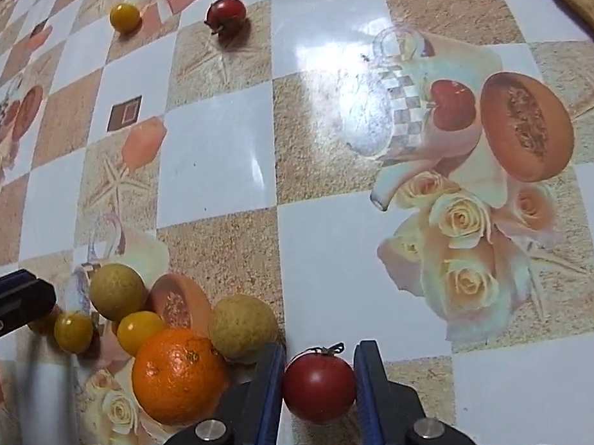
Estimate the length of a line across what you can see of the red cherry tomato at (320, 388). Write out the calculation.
Real size ≈ 2.4 cm
Edge pixels: (304, 350), (333, 420)
Size in the image = √((333 - 304)² + (420 - 350)²) = 76 px
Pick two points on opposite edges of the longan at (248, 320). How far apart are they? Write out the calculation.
Real size ≈ 2.5 cm
Edge pixels: (218, 351), (266, 302)
Size in the image = √((266 - 218)² + (351 - 302)²) = 69 px
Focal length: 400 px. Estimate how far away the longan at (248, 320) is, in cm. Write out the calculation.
Depth = focal length · real size / size in the image = 400 · 2.5 / 69 = 14.5 cm
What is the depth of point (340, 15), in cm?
17.8
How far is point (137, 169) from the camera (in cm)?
19.2
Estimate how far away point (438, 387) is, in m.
0.133
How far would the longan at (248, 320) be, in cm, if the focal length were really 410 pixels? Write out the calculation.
Depth = focal length · real size / size in the image = 410 · 2.5 / 69 = 14.9 cm
